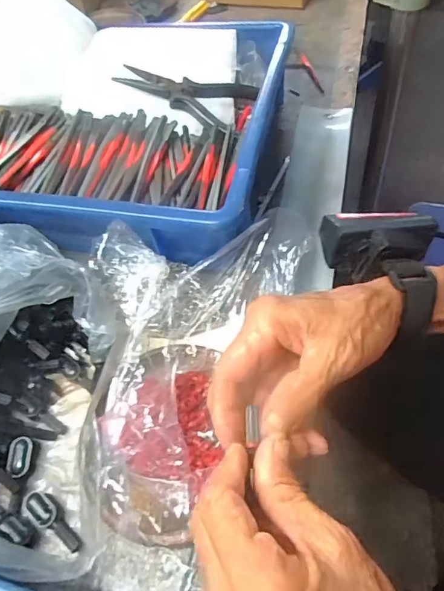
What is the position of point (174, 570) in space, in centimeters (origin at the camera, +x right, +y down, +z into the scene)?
(-2.6, 14.9, 26.9)

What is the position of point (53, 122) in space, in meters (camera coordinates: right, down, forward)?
(-0.152, -0.158, 0.404)

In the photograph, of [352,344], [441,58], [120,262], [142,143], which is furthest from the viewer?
[441,58]

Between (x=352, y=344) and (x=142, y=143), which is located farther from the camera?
(x=142, y=143)

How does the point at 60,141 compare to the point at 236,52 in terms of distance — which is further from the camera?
the point at 236,52

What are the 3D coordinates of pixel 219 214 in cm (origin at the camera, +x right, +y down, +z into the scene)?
(-0.2, -5.4, 30.1)

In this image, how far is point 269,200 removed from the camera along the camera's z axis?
40.6cm

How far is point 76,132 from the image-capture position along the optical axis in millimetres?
389

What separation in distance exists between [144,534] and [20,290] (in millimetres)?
157

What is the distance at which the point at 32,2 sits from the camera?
42.7cm

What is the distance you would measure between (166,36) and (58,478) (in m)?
0.412

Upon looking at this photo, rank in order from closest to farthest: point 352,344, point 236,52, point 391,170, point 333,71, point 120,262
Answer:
point 352,344 → point 120,262 → point 236,52 → point 333,71 → point 391,170

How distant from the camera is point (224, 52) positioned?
452 mm

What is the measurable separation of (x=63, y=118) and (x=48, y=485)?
0.302m

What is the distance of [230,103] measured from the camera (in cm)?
45.6

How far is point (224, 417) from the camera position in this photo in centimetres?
24.3

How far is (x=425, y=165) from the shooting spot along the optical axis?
125.5 cm

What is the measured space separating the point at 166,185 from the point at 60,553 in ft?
0.838

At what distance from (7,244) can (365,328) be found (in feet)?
0.797

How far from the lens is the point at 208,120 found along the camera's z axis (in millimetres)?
427

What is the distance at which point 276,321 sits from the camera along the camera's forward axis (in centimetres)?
24.7

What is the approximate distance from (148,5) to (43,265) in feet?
1.782

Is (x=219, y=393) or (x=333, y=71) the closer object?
(x=219, y=393)
